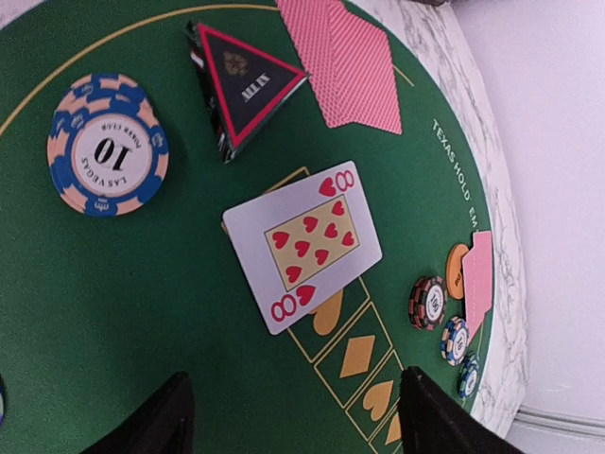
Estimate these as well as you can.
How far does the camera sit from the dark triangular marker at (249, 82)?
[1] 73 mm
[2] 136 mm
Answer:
[2]
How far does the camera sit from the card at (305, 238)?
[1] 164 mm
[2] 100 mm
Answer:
[1]
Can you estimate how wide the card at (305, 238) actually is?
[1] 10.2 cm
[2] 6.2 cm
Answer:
[2]
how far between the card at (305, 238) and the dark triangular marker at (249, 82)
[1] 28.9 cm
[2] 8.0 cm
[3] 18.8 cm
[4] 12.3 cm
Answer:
[2]
